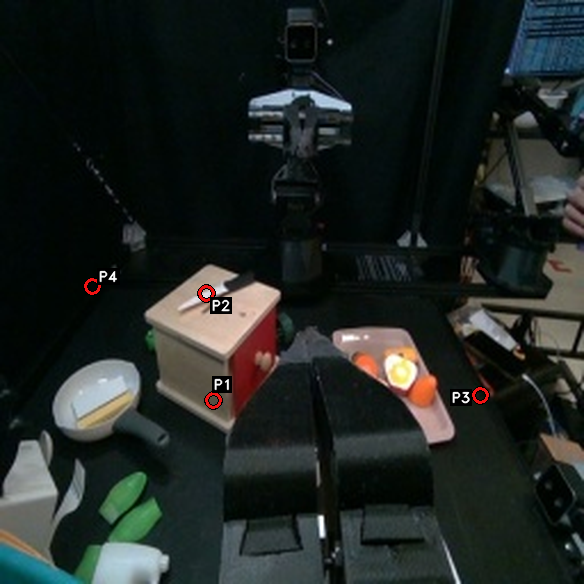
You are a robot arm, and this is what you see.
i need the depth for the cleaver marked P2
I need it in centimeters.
~59.2 centimeters
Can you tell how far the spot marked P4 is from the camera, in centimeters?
~82.9 centimeters
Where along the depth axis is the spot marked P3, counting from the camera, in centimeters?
~59.5 centimeters
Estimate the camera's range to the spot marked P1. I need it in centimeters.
~53.8 centimeters
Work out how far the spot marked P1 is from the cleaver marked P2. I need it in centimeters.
~13.5 centimeters
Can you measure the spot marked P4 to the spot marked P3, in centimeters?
~82.8 centimeters
